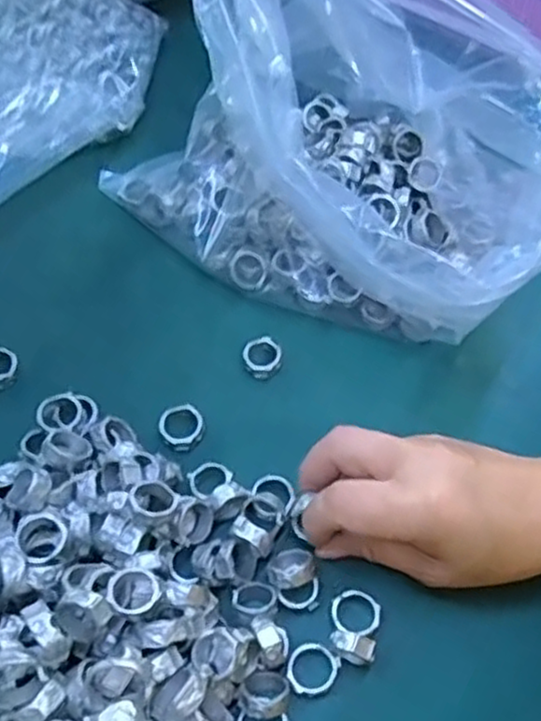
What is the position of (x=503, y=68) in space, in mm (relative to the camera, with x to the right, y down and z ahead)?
(125, -154, 397)

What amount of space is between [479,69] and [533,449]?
0.209 meters

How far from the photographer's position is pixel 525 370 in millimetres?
410

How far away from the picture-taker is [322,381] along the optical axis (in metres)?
0.404

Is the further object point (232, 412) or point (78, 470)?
point (232, 412)

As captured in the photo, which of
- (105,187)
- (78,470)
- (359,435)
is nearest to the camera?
(359,435)

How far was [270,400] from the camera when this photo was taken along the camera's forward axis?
40.3 cm

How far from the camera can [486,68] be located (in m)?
0.403

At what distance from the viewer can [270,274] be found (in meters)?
0.434

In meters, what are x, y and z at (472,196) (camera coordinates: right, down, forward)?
(0.120, -0.096, 0.432)

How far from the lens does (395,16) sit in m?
0.407

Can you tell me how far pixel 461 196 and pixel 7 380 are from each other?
276mm

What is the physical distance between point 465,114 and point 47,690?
0.358 meters

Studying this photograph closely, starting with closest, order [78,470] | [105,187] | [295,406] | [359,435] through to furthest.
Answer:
[359,435]
[78,470]
[295,406]
[105,187]

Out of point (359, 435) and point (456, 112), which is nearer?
point (359, 435)

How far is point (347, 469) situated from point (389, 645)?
8.6cm

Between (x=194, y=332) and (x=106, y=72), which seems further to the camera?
(x=106, y=72)

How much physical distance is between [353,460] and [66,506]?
0.134 m

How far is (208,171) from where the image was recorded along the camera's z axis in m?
0.454

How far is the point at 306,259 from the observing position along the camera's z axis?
1.405ft

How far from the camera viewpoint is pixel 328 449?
322 millimetres

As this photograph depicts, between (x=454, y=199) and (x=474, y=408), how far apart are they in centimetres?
13.0

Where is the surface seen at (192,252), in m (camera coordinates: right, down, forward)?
(-0.045, -0.062, 0.446)
